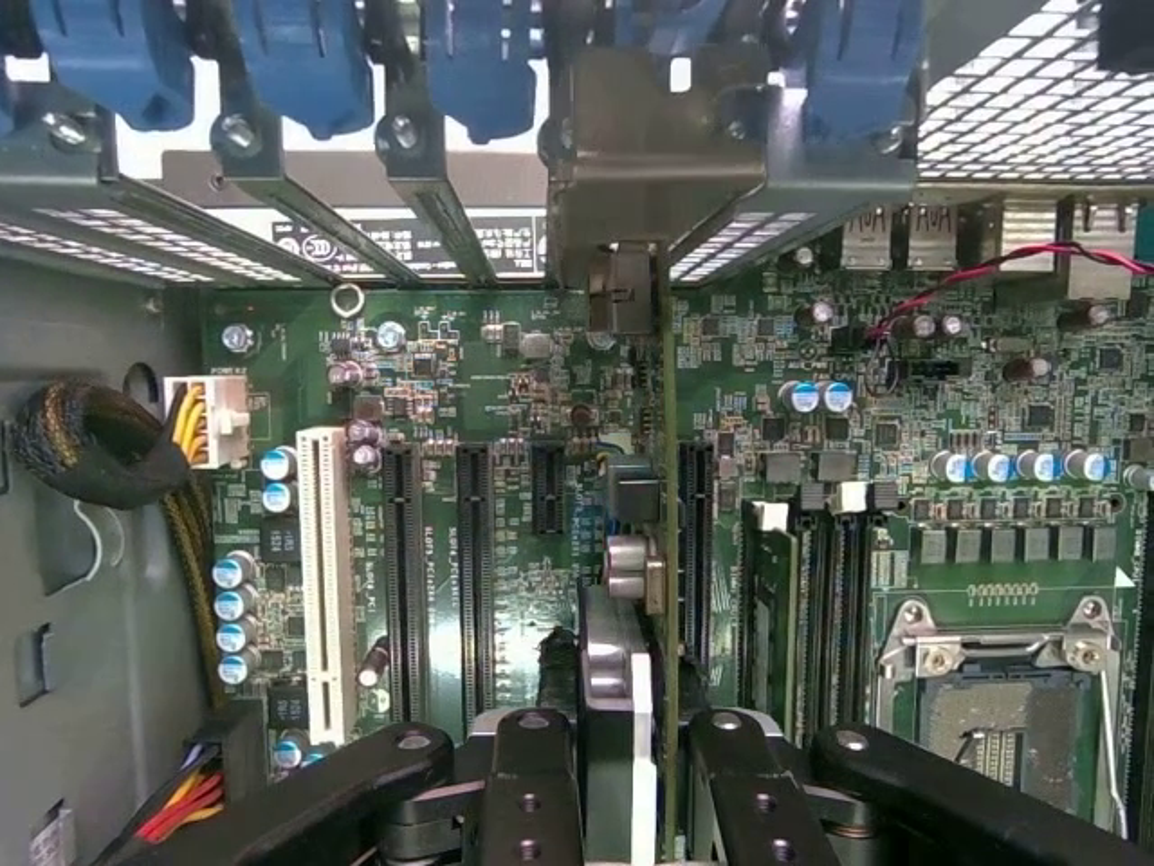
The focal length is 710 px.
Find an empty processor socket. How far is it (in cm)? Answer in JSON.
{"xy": [1003, 675], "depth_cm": 21.1}
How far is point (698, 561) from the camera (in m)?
0.200
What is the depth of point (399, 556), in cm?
19.9
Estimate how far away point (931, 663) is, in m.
0.207
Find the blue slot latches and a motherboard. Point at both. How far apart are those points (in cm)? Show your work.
Blue slot latches: pixel (296, 55), depth ~ 7.3 cm
Motherboard: pixel (503, 396), depth ~ 19.9 cm
Difference across the image ~ 2.9 cm
Depth difference = 19.9 - 7.3 = 12.6 cm
Distance = sqrt(difference across the image**2 + depth difference**2) = sqrt(2.9**2 + 12.6**2) = 12.9 cm
